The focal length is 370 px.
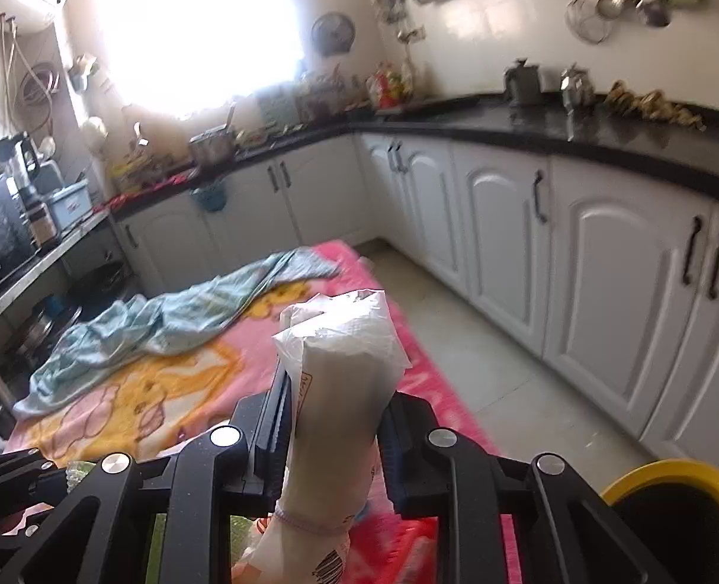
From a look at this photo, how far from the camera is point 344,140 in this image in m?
1.718

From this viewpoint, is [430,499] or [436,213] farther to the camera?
[436,213]

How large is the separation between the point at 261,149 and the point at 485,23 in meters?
1.244

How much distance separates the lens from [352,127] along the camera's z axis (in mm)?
1657

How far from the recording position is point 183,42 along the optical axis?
1613 mm

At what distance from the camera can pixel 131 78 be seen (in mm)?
1578

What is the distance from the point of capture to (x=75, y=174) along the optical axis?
1.445m

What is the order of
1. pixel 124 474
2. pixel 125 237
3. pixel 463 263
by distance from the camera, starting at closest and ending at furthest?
pixel 124 474
pixel 463 263
pixel 125 237

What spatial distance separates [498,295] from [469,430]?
2.790 feet

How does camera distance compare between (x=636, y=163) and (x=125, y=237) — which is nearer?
(x=636, y=163)

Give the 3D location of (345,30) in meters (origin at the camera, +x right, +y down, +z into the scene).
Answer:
(-0.059, -1.667, 1.887)

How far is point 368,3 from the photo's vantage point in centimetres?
185.5

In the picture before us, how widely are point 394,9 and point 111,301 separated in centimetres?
217.0

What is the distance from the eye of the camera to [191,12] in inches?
61.01

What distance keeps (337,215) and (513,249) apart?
1.099 m

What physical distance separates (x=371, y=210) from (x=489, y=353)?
1045 mm

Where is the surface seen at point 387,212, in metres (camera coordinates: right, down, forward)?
(0.141, -0.391, 1.759)

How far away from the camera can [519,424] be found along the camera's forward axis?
3.060 ft

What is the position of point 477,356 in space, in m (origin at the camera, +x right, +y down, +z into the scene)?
(0.411, 0.223, 1.203)

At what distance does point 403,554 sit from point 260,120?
2.232 meters

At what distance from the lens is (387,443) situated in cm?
9.2

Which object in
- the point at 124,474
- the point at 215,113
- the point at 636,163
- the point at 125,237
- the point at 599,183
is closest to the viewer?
the point at 124,474
